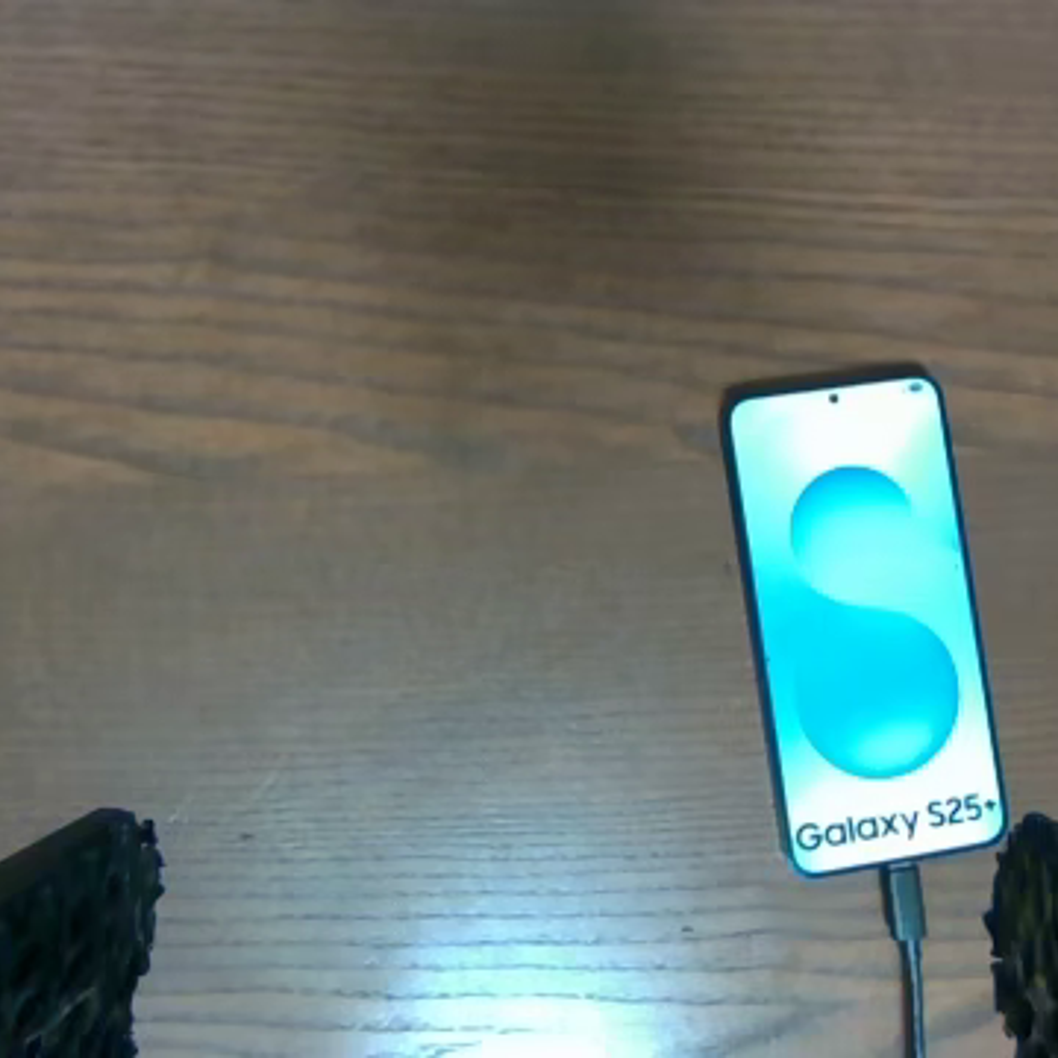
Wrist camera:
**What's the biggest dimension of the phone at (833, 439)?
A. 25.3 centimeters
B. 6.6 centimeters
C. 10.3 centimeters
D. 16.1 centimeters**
D. 16.1 centimeters

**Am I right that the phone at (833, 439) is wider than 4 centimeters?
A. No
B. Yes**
B. Yes

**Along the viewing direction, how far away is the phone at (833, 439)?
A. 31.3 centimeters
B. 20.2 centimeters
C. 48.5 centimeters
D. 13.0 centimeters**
A. 31.3 centimeters

